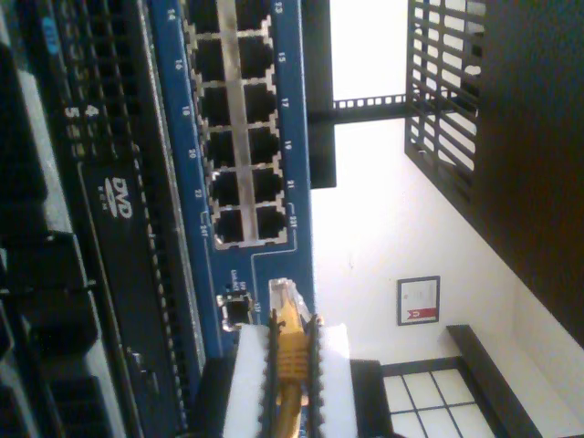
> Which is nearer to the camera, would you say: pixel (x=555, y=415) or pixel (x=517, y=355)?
I'd say pixel (x=555, y=415).
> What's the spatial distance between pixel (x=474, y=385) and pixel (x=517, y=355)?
About 0.53m apart.
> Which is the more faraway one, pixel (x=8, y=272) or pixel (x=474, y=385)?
Pixel (x=474, y=385) is further.
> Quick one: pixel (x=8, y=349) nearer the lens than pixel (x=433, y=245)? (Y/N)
Y
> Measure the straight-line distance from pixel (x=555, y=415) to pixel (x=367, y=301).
Close to 1.52m.
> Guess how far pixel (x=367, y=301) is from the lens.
4.42m, roughly.
